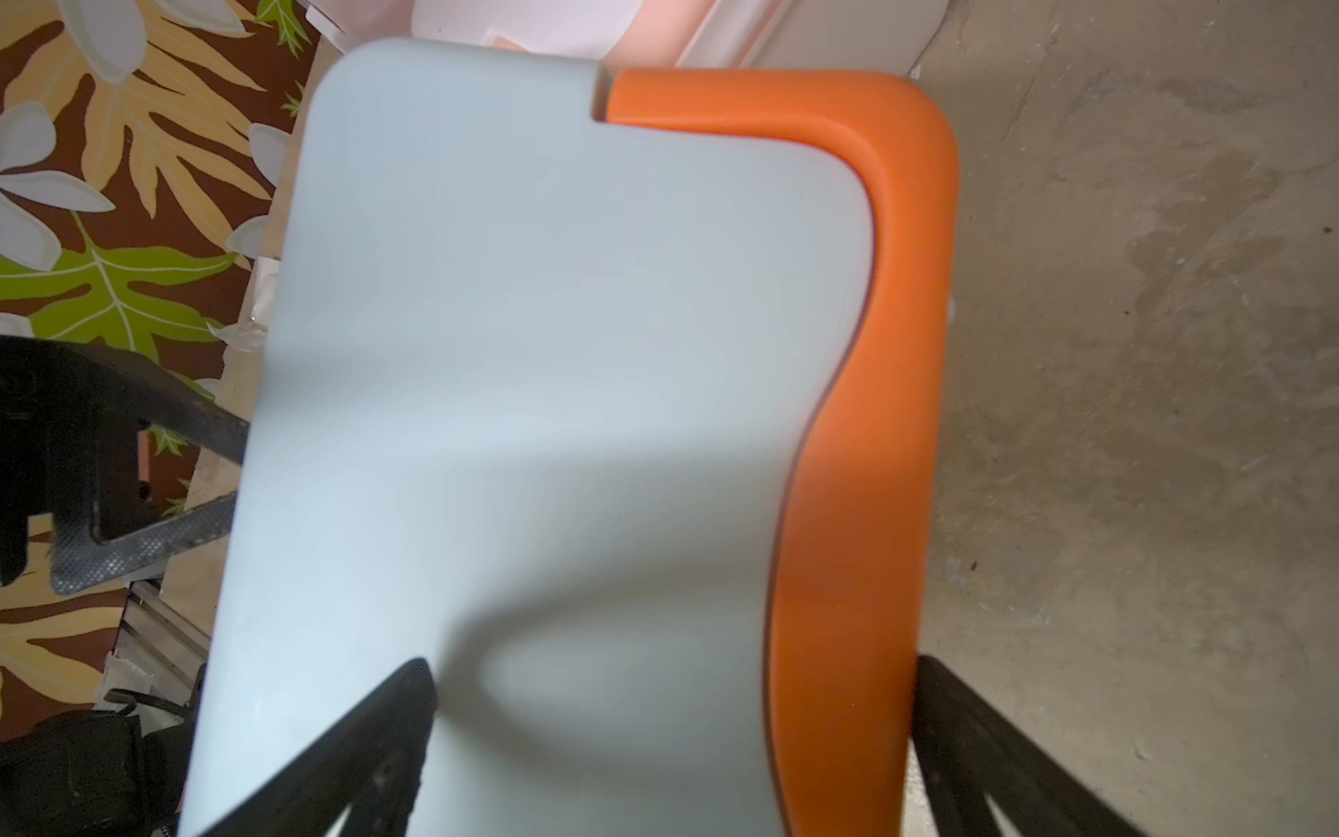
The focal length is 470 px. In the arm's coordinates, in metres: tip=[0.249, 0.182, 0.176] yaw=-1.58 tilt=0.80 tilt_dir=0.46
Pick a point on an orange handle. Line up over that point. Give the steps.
Orange handle: at (870, 363)
Going straight down, the gripper lands at: (668, 685)
Offset right in the image ≈ 0.042 m
Offset up in the image ≈ 0.056 m
Image right, in the arm's axes = (cos(yaw), sin(yaw)) = (cos(-1.58), sin(-1.58)) = (-0.009, -1.000)
Image up, in the arm's axes = (-sin(yaw), cos(yaw)) = (1.000, -0.009)
Move = offset right × image right + offset up × image up = 0.042 × (-0.009, -1.000) + 0.056 × (1.000, -0.009) = (0.056, -0.043) m
Target = tip + move = (0.249, 0.182) + (0.056, -0.043) = (0.305, 0.139) m
Distance to move = √(0.056² + (-0.043)²) = 0.071 m
Already lined up (within 0.02 m)? 0.071 ≥ 0.02, so no
